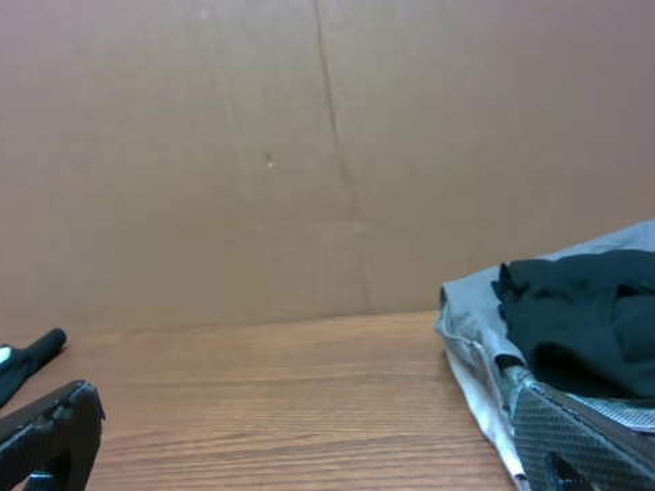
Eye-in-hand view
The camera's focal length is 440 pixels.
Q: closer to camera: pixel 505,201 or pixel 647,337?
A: Pixel 647,337.
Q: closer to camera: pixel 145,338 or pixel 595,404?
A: Pixel 595,404.
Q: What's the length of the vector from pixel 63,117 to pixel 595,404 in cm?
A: Roughly 74.3 centimetres.
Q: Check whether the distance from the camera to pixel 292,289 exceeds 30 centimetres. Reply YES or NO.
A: YES.
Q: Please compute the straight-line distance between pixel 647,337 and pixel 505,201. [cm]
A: Roughly 30.4 centimetres.
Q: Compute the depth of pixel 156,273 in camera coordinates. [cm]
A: Roughly 71.5 centimetres.
